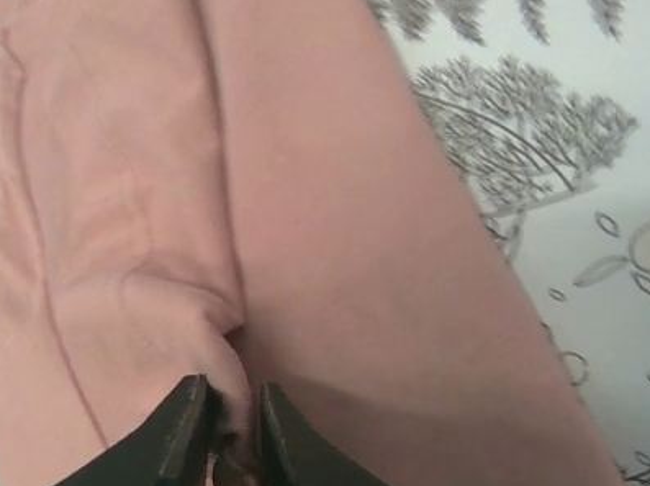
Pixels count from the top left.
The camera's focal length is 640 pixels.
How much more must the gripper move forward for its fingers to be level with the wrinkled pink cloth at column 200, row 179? 0.058 m
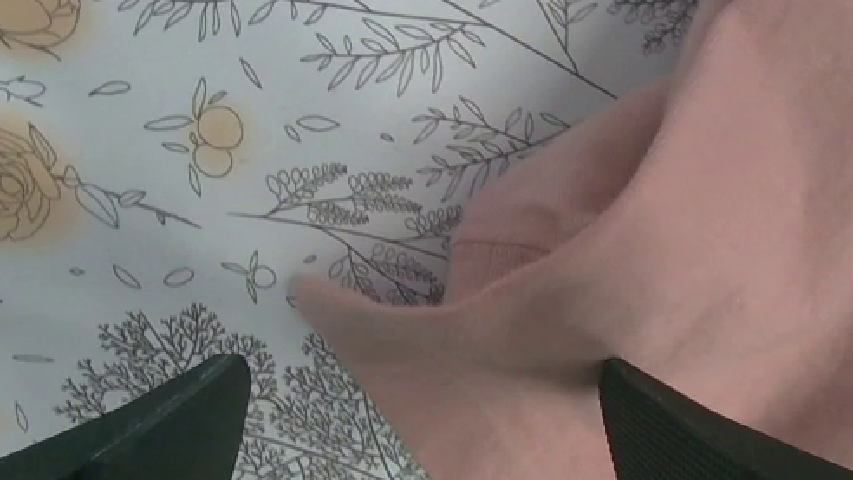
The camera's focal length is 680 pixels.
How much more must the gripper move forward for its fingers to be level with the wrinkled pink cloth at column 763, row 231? 0.022 m
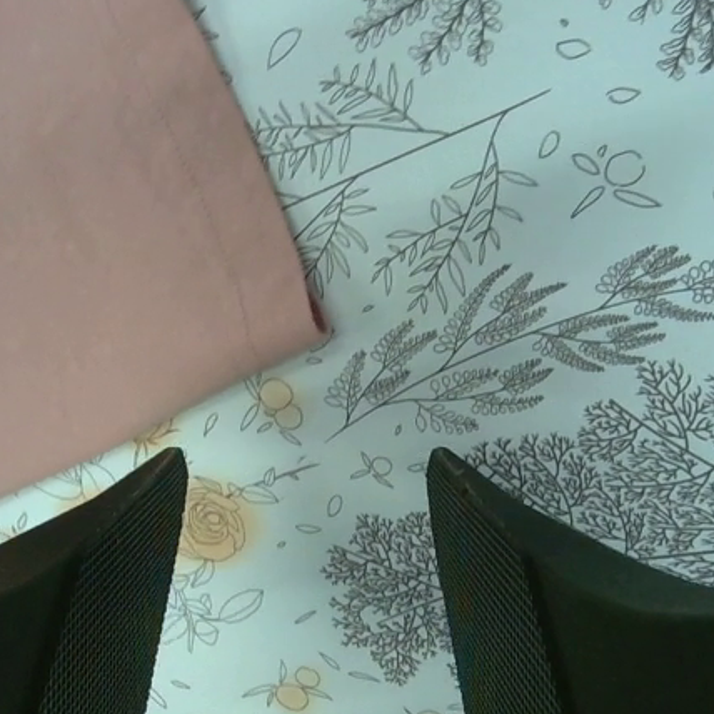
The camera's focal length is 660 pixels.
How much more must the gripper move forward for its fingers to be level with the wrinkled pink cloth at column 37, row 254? 0.079 m
